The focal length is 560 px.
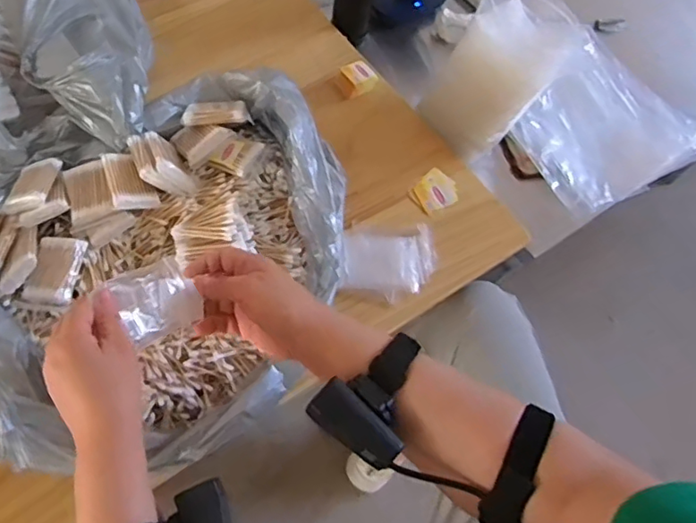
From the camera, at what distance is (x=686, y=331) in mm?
1417

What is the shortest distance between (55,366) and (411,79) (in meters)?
0.836

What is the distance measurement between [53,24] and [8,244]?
27.7cm

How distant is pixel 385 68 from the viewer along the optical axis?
1.013 m

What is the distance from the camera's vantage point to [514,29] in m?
0.728

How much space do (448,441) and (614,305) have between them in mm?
1081

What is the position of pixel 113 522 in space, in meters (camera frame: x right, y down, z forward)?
(-0.158, 0.173, 0.375)

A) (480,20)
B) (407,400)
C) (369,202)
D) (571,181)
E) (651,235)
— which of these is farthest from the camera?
(651,235)

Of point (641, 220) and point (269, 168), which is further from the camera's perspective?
point (641, 220)

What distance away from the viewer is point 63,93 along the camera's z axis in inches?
24.02

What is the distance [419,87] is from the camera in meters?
1.047

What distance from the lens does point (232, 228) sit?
0.595 meters

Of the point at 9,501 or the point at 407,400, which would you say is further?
the point at 9,501

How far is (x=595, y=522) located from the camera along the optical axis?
0.402 metres

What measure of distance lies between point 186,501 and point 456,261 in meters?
0.450

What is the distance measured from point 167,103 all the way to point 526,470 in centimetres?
55.7

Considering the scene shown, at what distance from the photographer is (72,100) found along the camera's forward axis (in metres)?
0.614

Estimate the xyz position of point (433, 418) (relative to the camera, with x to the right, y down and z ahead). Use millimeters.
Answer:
(61, 116, 449)

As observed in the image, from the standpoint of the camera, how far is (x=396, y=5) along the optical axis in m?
0.991

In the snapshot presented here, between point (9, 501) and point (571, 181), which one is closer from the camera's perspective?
point (9, 501)

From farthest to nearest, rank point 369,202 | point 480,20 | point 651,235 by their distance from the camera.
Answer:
1. point 651,235
2. point 369,202
3. point 480,20

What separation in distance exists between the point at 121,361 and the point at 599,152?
79.0cm

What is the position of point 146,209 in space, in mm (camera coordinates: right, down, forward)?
(-236, -60, 624)
